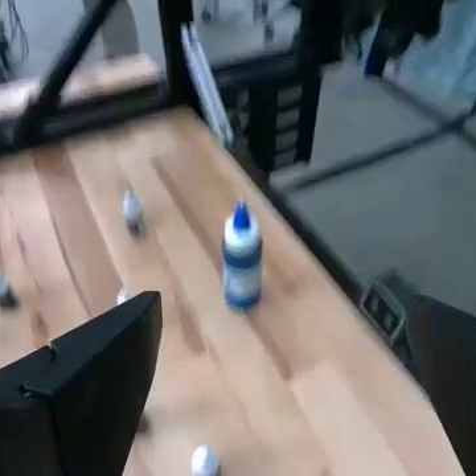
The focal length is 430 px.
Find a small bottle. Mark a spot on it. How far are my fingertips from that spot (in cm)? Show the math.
Where the fingertips would meet: pixel (294, 316), depth ~ 11.0 cm
Small bottle: pixel (132, 210), depth ~ 43.8 cm
Ahead = object depth - fingertip depth = 43.8 - 11.0 = 32.8 cm
Right of the fingertips ~ -13.5 cm
Down from the fingertips ~ -5.1 cm
Straight-line distance = sqrt(ahead**2 + right**2 + down**2) = sqrt(32.8**2 + (-13.5)**2 + (-5.1)**2) = 35.8 cm
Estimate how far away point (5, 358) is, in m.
0.364
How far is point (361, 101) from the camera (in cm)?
219.0
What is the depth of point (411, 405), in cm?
34.8
